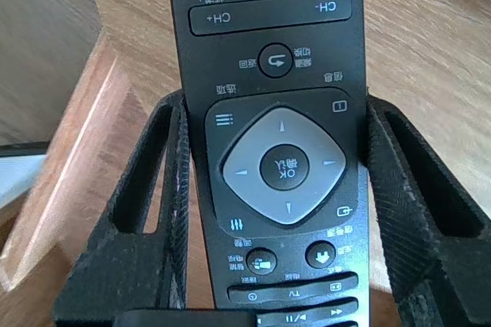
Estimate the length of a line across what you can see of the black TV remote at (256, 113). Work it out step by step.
Actual size ≈ 4.8 cm
Endpoints: (188, 116), (366, 109)
Size in pixels = √((366 - 188)² + (116 - 109)²) = 178 px
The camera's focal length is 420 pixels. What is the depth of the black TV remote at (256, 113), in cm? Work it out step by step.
Distance from the camera = focal length × actual size / size in pixels = 420 × 4.8 / 178 = 11.3 cm
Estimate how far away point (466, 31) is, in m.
0.181
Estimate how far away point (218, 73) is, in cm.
11.1
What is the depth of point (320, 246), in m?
0.117
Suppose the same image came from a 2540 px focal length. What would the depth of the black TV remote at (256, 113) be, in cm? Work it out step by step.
Distance from the camera = focal length × actual size / size in pixels = 2540 × 4.8 / 178 = 68.5 cm
